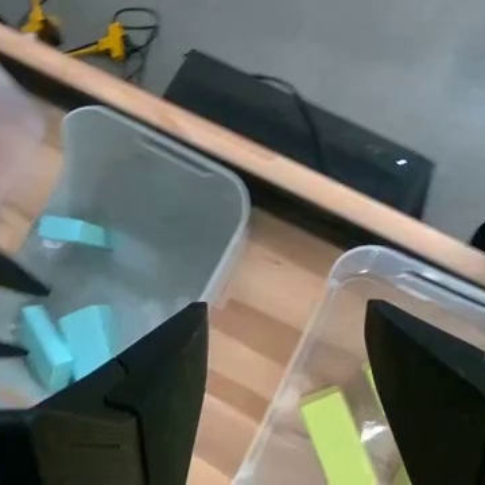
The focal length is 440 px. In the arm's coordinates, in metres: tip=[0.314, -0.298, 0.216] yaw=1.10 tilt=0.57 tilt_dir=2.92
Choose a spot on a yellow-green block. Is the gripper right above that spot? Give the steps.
Yellow-green block: at (342, 456)
Where the gripper would land: (310, 325)
Error right in the image: about 0.020 m
Error up in the image: about -0.083 m
Image right, in the arm's axes = (cos(yaw), sin(yaw)) = (cos(1.10), sin(1.10)) = (0.454, 0.891)
Image up, in the arm's axes = (-sin(yaw), cos(yaw)) = (-0.891, 0.454)
Move = error right * image right + error up * image up = 0.020 * (0.454, 0.891) + (-0.083) * (-0.891, 0.454) = (0.083, -0.020) m
Goal = tip + move = (0.314, -0.298) + (0.083, -0.020) = (0.397, -0.318) m
Length of the move = sqrt(0.083^2 + (-0.020)^2) = 0.085 m
Lined up (within 0.02 m)? 0.085 >= 0.02, so no
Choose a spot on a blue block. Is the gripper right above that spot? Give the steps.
Blue block: at (49, 357)
Where the gripper would land: (310, 325)
Error right in the image: about -0.180 m
Error up in the image: about -0.024 m
Image right, in the arm's axes = (cos(yaw), sin(yaw)) = (cos(1.10), sin(1.10)) = (0.454, 0.891)
Image up, in the arm's axes = (-sin(yaw), cos(yaw)) = (-0.891, 0.454)
Move = error right * image right + error up * image up = -0.180 * (0.454, 0.891) + (-0.024) * (-0.891, 0.454) = (-0.060, -0.171) m
Goal = tip + move = (0.314, -0.298) + (-0.060, -0.171) = (0.254, -0.469) m
Length of the move = sqrt((-0.060)^2 + (-0.171)^2) = 0.181 m
Lined up (within 0.02 m)? 0.181 >= 0.02, so no
